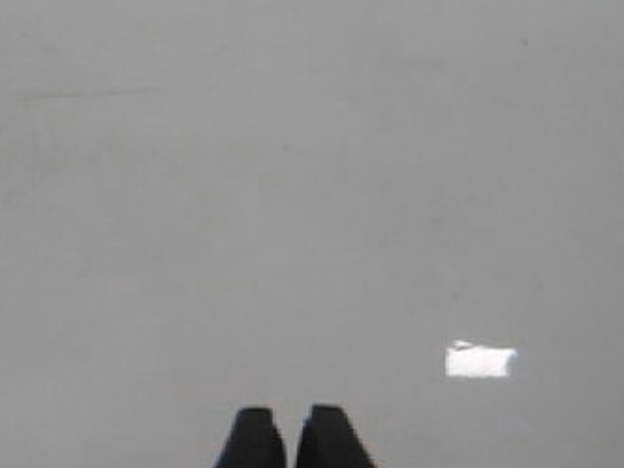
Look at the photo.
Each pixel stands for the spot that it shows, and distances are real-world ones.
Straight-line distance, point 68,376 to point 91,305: 1.7 cm.
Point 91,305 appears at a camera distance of 21.2 cm.
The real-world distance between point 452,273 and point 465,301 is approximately 0.7 cm.
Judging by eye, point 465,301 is 20.9 cm from the camera.
